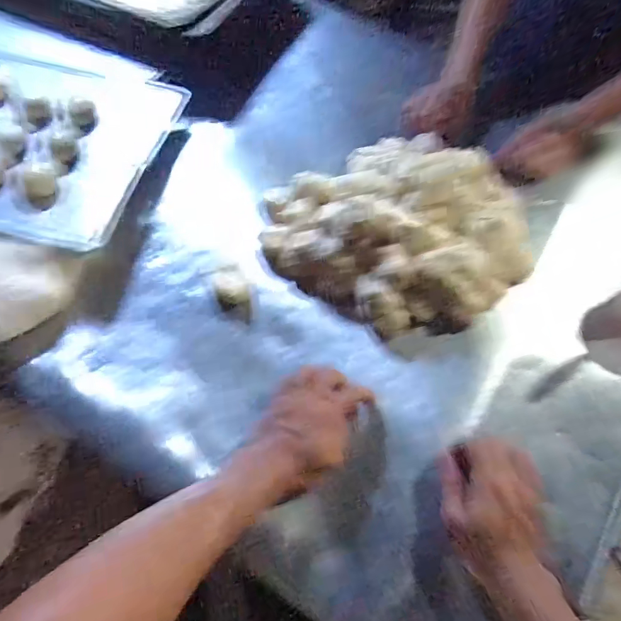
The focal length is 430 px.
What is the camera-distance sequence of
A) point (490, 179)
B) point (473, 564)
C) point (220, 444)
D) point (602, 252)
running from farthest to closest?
point (602, 252)
point (490, 179)
point (220, 444)
point (473, 564)

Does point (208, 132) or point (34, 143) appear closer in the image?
point (34, 143)

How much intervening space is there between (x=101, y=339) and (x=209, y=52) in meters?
0.469

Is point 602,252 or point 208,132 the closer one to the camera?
point 208,132

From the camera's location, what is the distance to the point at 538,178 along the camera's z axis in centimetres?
62.9

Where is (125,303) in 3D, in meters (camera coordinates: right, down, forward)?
(-0.242, -0.009, 0.557)

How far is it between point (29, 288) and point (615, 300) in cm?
75.1

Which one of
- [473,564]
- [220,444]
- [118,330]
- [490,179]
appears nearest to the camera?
[473,564]

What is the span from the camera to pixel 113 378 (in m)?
0.521

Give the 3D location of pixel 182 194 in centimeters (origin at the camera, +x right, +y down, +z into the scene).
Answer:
(-18.9, -17.2, 63.6)

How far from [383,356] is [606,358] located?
371mm

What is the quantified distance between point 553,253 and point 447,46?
653 millimetres

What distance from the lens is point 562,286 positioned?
111.1cm

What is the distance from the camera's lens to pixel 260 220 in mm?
626

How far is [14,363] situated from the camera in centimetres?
49.1

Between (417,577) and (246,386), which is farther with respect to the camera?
(246,386)

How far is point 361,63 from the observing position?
2.413 feet

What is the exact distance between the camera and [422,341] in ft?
1.774

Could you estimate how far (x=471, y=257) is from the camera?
514mm

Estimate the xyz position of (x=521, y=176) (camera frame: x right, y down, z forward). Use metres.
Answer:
(0.306, -0.195, 0.620)

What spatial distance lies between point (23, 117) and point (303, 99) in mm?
422

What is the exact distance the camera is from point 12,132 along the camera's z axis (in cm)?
59.3

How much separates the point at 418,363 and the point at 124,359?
37.0 cm
